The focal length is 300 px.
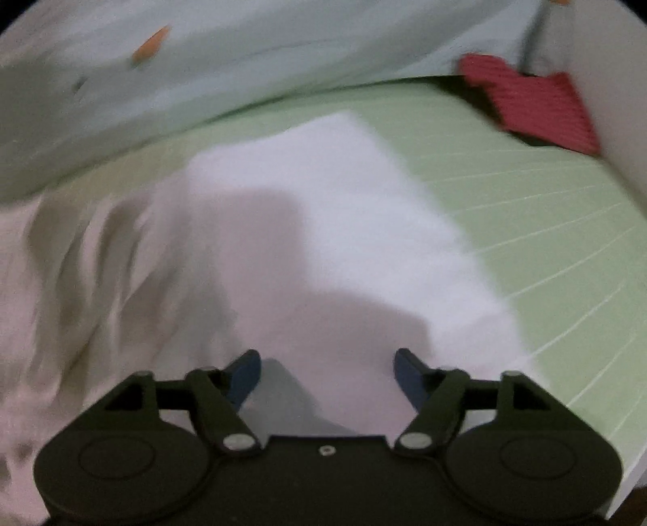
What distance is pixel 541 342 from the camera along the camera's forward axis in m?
0.168

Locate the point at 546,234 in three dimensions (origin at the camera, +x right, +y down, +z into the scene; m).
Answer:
(0.209, -0.048, 0.233)

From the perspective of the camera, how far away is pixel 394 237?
0.220 m

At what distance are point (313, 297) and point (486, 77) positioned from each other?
0.471 meters

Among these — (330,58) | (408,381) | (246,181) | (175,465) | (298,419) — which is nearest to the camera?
(175,465)

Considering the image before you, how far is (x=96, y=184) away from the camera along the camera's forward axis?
1.138 ft

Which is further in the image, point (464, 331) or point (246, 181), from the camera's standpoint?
point (246, 181)

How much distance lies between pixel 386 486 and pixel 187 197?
0.287 metres

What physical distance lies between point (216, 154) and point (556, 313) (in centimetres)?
36.6

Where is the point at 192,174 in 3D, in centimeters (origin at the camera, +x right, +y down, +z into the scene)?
(-14.6, -11.7, 28.4)

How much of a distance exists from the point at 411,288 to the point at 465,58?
46.6cm

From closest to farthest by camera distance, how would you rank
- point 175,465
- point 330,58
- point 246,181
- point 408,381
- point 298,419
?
point 175,465 → point 408,381 → point 298,419 → point 246,181 → point 330,58

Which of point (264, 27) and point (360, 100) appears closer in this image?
point (264, 27)

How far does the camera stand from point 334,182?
25.6 cm

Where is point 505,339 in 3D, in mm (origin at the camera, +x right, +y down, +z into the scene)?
(114, 36, 170)

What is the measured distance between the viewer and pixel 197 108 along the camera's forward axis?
34.9 cm

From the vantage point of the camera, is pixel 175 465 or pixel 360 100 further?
pixel 360 100

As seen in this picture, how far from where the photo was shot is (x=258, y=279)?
0.660ft

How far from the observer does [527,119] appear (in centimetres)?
33.8

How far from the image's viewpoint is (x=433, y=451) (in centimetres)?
5.2

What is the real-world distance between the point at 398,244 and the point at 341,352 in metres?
0.091

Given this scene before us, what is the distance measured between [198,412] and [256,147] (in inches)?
11.82

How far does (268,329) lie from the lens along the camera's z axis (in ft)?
0.598
